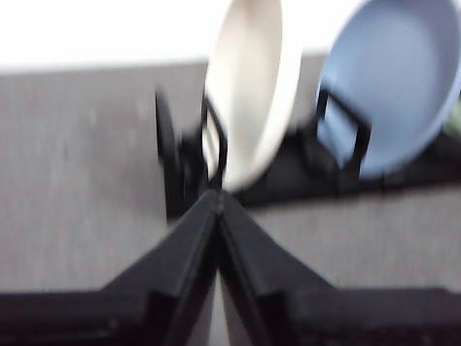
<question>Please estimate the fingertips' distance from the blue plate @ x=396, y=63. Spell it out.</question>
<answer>three hundred ninety millimetres</answer>
